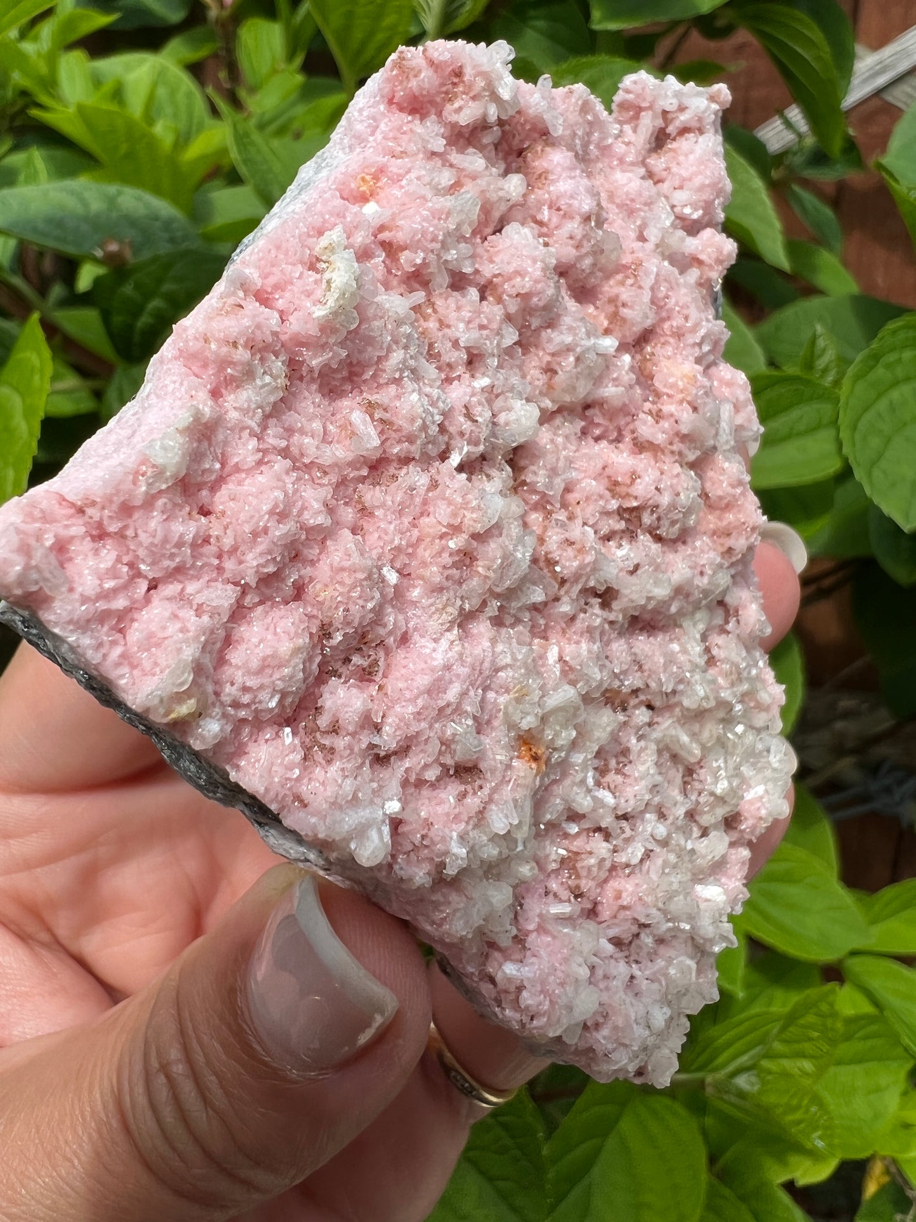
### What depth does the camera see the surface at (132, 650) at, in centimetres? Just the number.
9.8

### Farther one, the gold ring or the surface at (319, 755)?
gold ring

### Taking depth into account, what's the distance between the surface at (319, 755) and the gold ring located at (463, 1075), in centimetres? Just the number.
6.9

